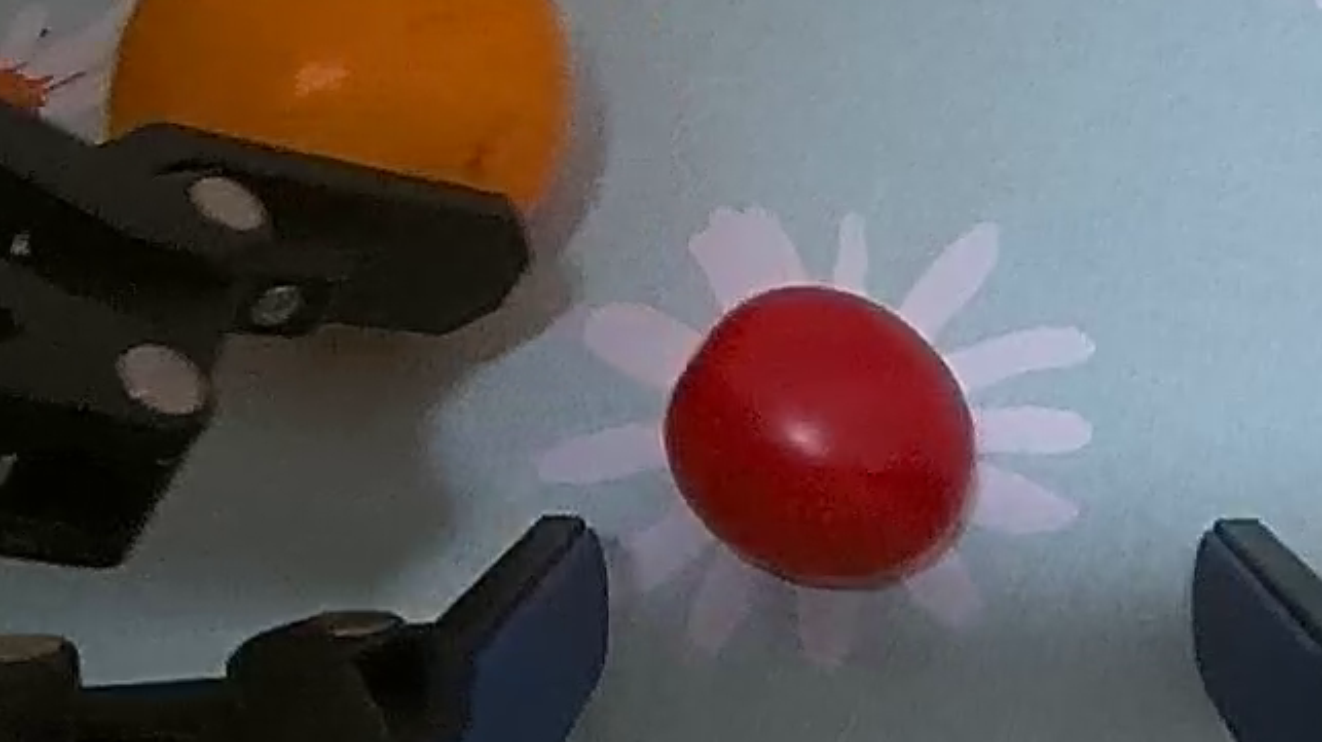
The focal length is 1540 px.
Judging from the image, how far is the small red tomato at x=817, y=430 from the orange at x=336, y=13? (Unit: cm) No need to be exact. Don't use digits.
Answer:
seven centimetres
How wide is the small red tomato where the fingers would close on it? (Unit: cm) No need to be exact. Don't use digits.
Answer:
three centimetres
